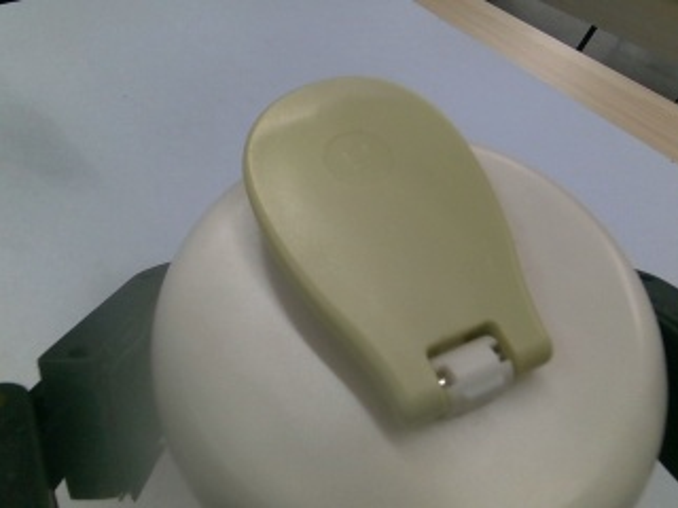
What is the depth separation between the surface at [102, 475] and the surface at [106, 236], the farther of the two? [centimetres]
Approx. 15.2cm

Say the depth of the surface at [68, 271]. [centimetres]
Approx. 20.7cm

Which is farther away in this picture, the surface at [602, 248] or the surface at [64, 111]?
The surface at [64, 111]

Need to know if the surface at [623, 396] is further from the camera than the surface at [378, 64]. (yes/no)
No

Next, the distance between the surface at [378, 64] and the surface at [602, 248]. [centimetres]
Approx. 28.2cm

How far are the surface at [68, 271] and the surface at [102, 475] from each other? [centimetres]
Approx. 16.5cm

